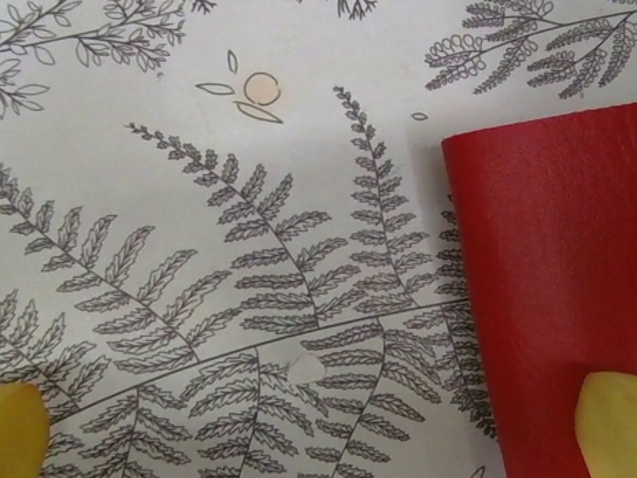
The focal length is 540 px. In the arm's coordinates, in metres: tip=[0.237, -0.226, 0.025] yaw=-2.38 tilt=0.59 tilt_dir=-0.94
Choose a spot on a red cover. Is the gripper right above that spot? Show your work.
Red cover: pixel (595, 215)
Going straight down, the gripper lands at: (305, 391)
Error right in the picture ~ 0.054 m
Error up in the picture ~ 0.033 m
Picture right, in the arm's axes = (cos(yaw), sin(yaw)) = (cos(-2.38), sin(-2.38)) = (-0.724, -0.690)
Picture up, in the arm's axes = (-sin(yaw), cos(yaw)) = (0.690, -0.724)
Move = error right * picture right + error up * picture up = 0.054 * (-0.724, -0.690) + 0.033 * (0.690, -0.724) = (-0.016, -0.061) m
Target = tip + move = (0.237, -0.226) + (-0.016, -0.061) = (0.221, -0.287) m
Length of the move = sqrt((-0.016)**2 + (-0.061)**2) = 0.063 m
Lined up (within 0.02 m)? 0.063 >= 0.02, so no
